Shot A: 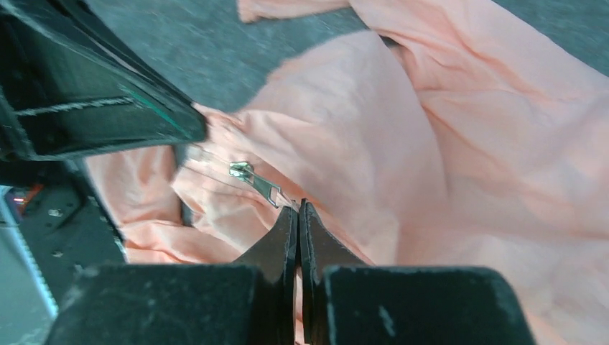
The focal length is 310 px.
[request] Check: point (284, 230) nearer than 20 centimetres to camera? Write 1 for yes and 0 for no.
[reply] 1
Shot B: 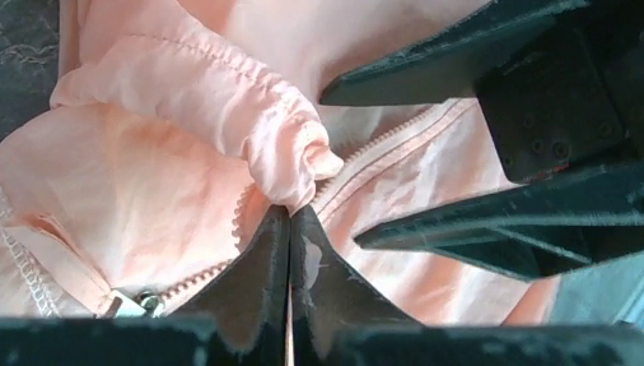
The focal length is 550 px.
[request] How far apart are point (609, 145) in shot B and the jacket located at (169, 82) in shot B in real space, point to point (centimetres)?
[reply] around 13.8 centimetres
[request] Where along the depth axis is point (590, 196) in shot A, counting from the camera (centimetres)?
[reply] around 26.4 centimetres
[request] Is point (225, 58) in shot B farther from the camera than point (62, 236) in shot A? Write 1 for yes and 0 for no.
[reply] 0
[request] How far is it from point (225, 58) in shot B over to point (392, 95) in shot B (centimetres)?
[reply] around 7.7 centimetres
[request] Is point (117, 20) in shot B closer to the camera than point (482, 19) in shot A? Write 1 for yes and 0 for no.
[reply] 1
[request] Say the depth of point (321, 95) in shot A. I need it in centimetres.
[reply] around 18.2 centimetres
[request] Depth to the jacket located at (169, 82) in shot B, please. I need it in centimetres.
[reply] around 13.7 centimetres
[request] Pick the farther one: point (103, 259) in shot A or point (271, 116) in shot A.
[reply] point (103, 259) in shot A
